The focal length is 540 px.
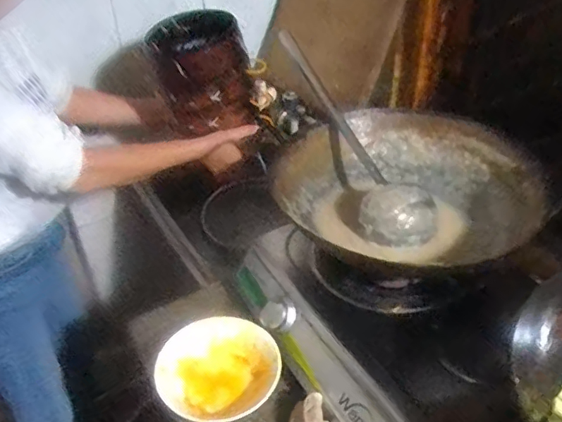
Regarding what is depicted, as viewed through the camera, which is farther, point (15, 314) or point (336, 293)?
point (15, 314)

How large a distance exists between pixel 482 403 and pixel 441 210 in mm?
286

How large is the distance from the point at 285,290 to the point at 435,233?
241 mm

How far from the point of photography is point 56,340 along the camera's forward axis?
1168 mm

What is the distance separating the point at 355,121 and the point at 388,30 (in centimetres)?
21.8

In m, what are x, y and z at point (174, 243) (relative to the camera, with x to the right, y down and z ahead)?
(-0.260, 0.079, 1.331)

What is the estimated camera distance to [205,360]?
793mm

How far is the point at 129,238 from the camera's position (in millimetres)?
1312

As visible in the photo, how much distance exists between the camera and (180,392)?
76.5 cm

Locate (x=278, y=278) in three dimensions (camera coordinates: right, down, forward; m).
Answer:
(-0.004, 0.103, 0.831)

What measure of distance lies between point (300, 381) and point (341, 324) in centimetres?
10.8

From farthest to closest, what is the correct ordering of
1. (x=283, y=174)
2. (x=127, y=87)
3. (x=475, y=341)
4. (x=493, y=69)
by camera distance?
1. (x=127, y=87)
2. (x=493, y=69)
3. (x=283, y=174)
4. (x=475, y=341)

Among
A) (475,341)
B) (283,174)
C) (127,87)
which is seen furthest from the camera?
(127,87)

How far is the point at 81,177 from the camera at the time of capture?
84.3 cm

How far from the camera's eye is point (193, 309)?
36.33 inches

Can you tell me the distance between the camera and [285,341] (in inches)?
31.11

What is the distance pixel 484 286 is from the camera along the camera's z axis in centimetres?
77.1

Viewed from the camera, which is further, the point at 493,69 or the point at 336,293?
the point at 493,69

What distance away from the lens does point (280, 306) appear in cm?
80.8

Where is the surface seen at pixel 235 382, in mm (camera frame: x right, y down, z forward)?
(-67, 248, 787)

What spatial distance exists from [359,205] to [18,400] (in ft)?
2.655

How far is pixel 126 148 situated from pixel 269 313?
351mm
